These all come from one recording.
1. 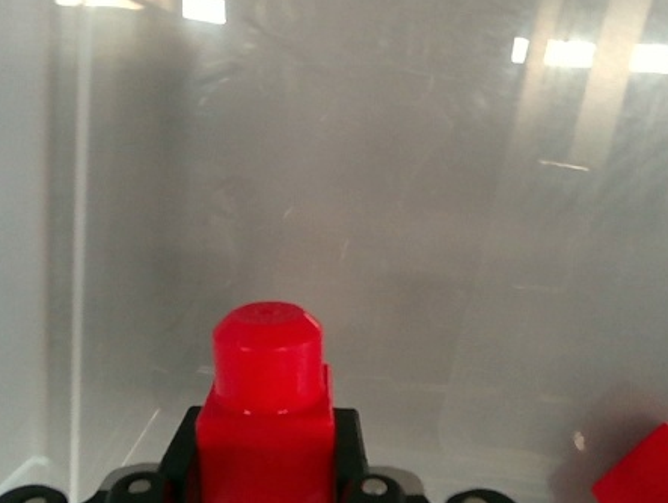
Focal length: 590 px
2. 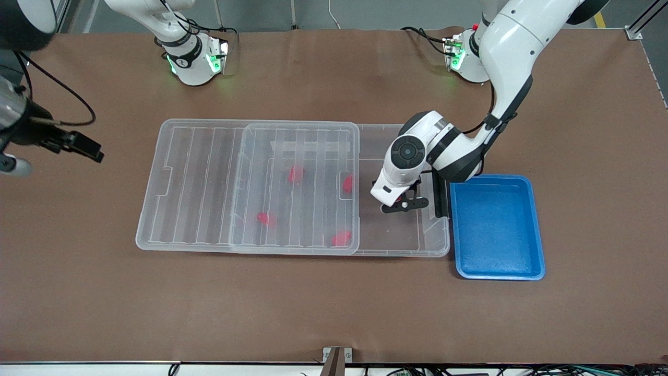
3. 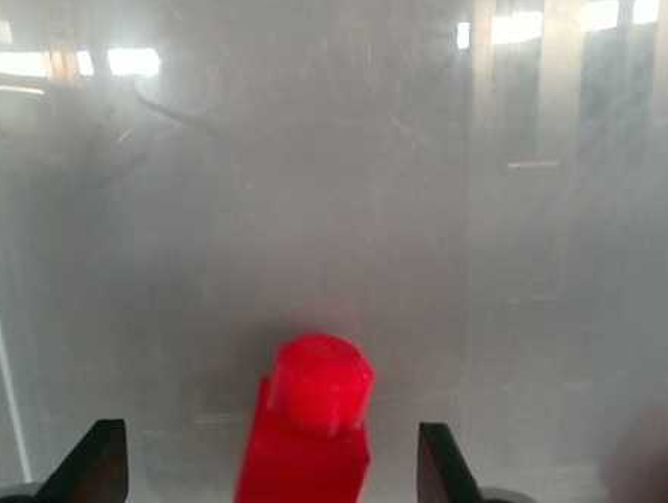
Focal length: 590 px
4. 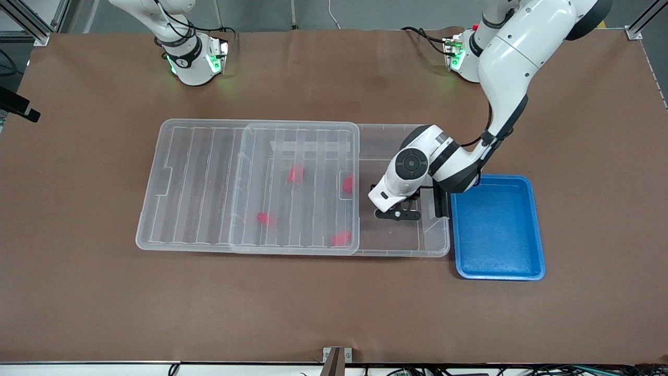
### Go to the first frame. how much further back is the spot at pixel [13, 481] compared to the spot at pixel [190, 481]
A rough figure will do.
11 centimetres.

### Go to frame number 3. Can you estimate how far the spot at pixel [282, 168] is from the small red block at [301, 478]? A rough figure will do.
8 centimetres.

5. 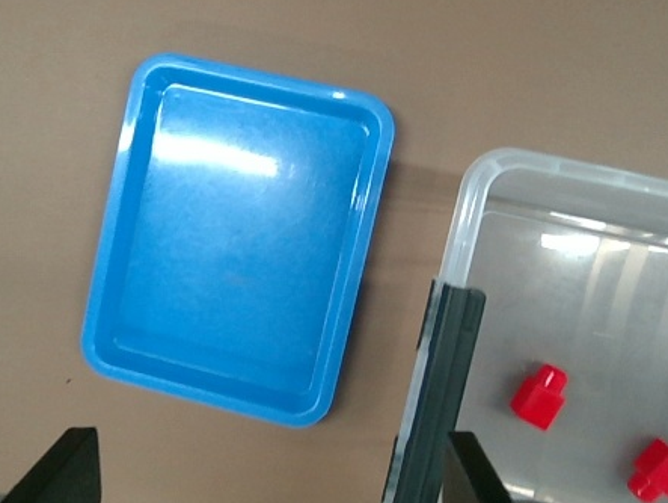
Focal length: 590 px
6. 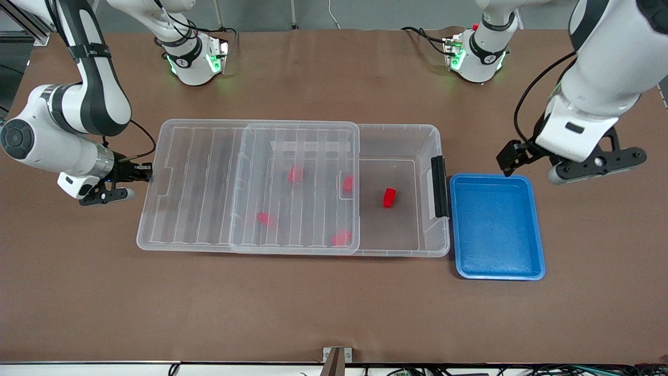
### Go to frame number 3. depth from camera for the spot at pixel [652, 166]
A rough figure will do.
16 centimetres.

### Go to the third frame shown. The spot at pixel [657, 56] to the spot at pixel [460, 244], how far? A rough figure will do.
7 centimetres.

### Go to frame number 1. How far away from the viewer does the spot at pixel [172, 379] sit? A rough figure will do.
22 centimetres.

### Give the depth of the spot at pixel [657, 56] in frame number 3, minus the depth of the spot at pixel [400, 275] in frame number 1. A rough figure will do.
-5 centimetres.

